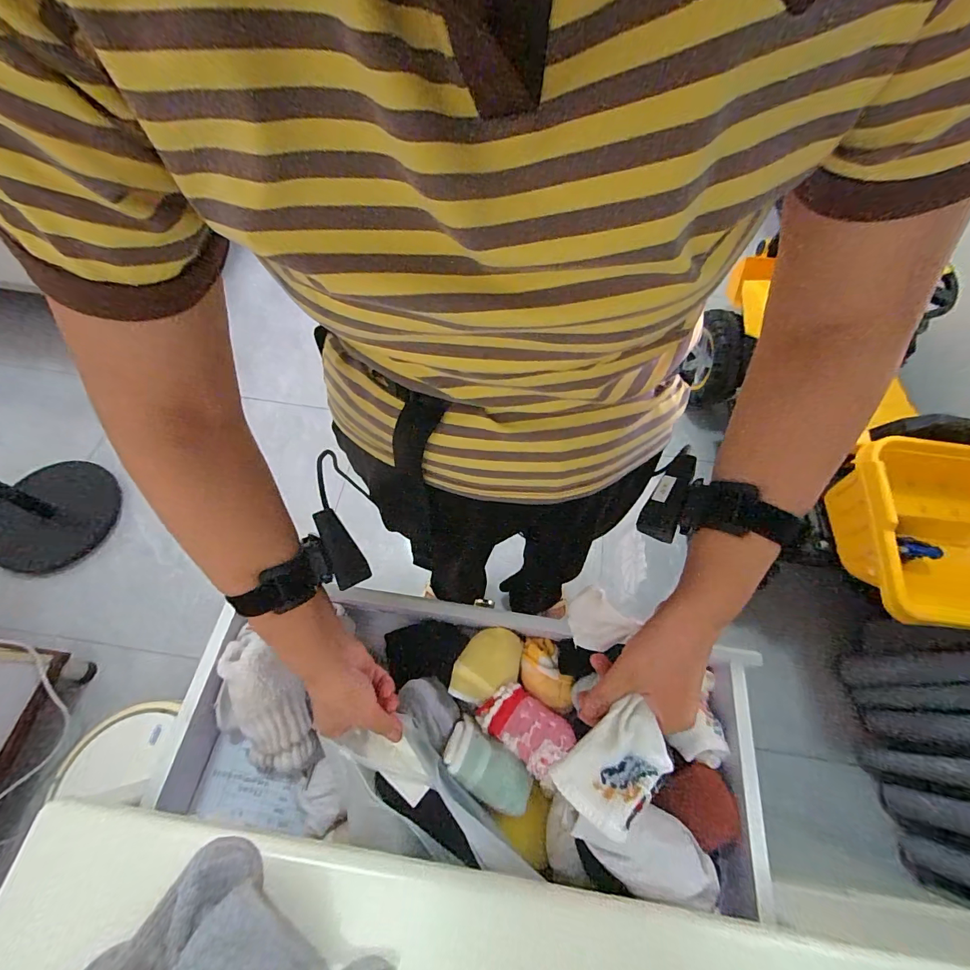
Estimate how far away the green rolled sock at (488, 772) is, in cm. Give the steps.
Opposite edges: (449, 738), (527, 804)
Real span ≈ 9.9 cm
Apparent span = √((527 − 449)² + (804 − 738)²) = 102 px
Focal length ≈ 410 px
Distance from the camera = focal length × real span / apparent span = 410 × 9.9 / 102 = 39.8 cm
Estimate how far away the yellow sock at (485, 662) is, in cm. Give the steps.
Opposite edges: (482, 629), (481, 704)
Real span ≈ 8.2 cm
Apparent span = √((482 − 481)² + (704 − 629)²) = 75 px
Distance from the camera = focal length × real span / apparent span = 410 × 8.2 / 75 = 44.8 cm
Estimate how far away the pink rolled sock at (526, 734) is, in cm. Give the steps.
Opposite edges: (492, 696), (561, 760)
Real span ≈ 9.5 cm
Apparent span = √((561 − 492)² + (760 − 696)²) = 94 px
Distance from the camera = focal length × real span / apparent span = 410 × 9.5 / 94 = 41.4 cm
